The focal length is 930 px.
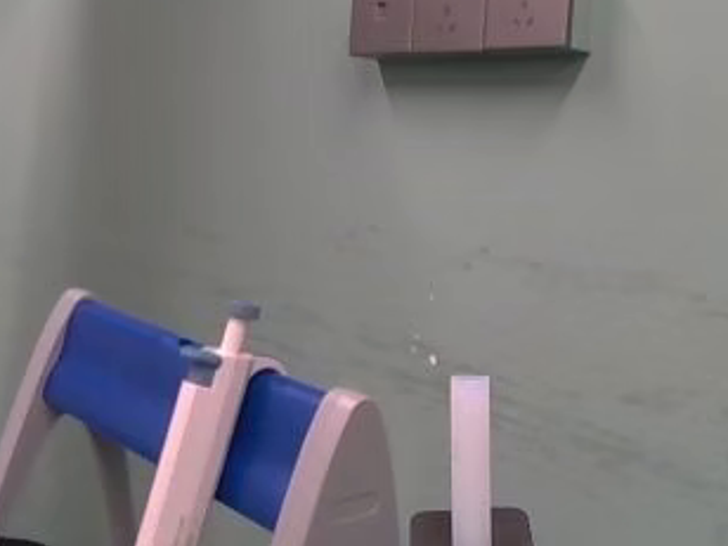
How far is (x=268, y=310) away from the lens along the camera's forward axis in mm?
1064

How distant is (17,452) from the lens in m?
0.62

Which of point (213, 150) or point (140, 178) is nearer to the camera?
point (213, 150)

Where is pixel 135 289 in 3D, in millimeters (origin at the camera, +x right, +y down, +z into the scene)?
(-303, 20, 1266)

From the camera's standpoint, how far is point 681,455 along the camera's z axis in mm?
710

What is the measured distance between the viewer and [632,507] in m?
0.74

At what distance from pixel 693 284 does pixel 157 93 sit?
77.8cm

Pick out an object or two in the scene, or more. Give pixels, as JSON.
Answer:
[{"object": "rod", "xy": [473, 483]}]

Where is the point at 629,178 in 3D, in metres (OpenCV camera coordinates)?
(0.213, -0.076, 0.731)

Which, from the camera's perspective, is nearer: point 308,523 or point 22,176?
point 308,523

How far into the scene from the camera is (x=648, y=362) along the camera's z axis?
2.384 feet

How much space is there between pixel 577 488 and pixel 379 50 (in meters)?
0.44

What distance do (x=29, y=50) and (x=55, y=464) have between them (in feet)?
2.16

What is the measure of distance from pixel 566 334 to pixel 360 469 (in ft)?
1.26

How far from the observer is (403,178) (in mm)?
907

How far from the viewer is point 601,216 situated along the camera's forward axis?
0.75m

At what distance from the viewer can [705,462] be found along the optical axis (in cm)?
69.6

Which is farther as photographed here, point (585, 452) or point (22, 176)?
point (22, 176)
